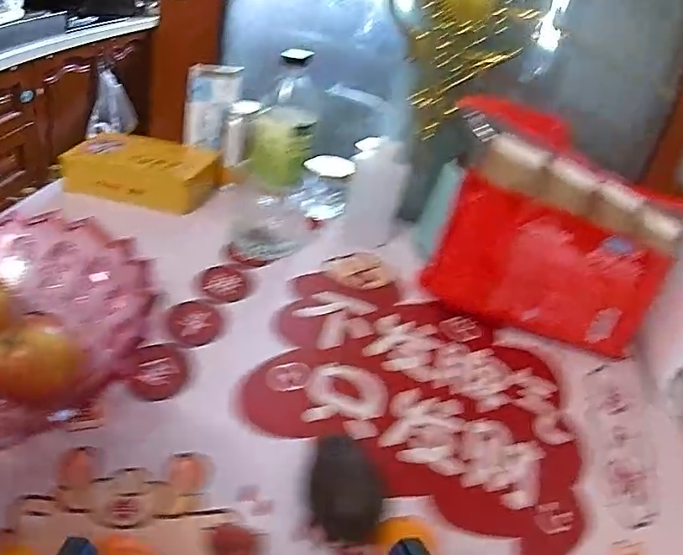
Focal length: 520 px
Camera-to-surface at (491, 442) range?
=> 41.8cm
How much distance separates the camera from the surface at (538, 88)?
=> 60.7cm
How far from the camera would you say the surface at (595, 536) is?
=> 36.3cm
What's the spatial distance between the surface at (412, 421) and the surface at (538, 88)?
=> 46.4cm
